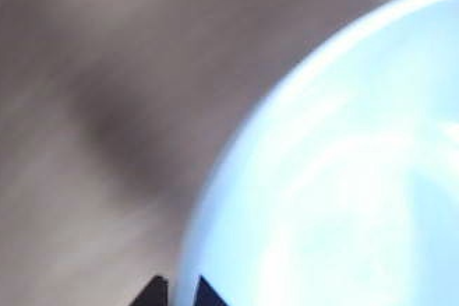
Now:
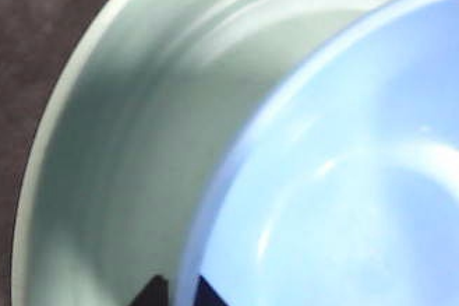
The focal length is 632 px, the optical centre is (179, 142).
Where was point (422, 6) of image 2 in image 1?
moved
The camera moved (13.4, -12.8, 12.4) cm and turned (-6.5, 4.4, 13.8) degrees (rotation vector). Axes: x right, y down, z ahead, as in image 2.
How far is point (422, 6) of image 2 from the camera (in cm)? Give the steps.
Match in image 1: it moved, so can't triangulate
Depth by eye: about 11.2 cm
